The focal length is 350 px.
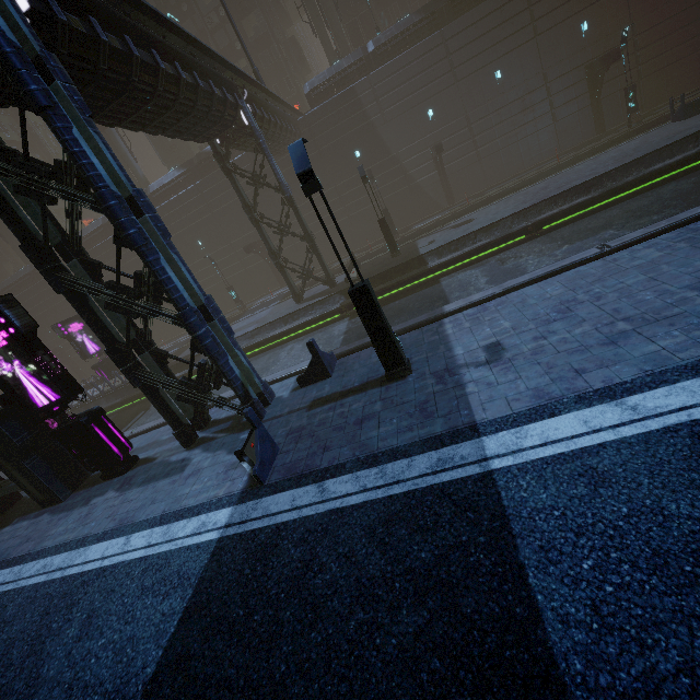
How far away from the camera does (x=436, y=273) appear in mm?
18000

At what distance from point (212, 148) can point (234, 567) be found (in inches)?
832

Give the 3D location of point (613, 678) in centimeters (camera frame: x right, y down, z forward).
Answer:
(214, 267, 285)

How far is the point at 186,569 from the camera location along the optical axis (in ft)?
20.3

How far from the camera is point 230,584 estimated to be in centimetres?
546

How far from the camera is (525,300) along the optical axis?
30.1 ft

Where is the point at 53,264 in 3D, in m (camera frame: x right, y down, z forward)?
(-7.43, -2.15, 8.76)

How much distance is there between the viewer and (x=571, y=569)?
3.62 meters

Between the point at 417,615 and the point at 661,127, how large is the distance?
27.9 meters

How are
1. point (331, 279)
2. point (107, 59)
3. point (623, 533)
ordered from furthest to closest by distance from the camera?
point (331, 279), point (107, 59), point (623, 533)

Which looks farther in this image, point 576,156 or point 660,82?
point 660,82

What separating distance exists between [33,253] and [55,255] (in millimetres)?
470

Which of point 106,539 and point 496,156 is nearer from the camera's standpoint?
point 106,539

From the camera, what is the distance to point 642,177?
594 inches

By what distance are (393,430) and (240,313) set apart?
91.9ft

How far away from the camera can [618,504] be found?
3.94 meters

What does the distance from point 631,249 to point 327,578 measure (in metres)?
10.3

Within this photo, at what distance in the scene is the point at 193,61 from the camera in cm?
1403

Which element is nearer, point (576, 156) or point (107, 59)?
point (107, 59)

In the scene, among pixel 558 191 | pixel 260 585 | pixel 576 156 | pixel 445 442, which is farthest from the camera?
pixel 576 156

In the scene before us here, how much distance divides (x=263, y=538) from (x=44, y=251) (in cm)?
853

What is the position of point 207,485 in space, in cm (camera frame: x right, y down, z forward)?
(-342, 323, 838)

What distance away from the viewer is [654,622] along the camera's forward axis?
3.01 metres
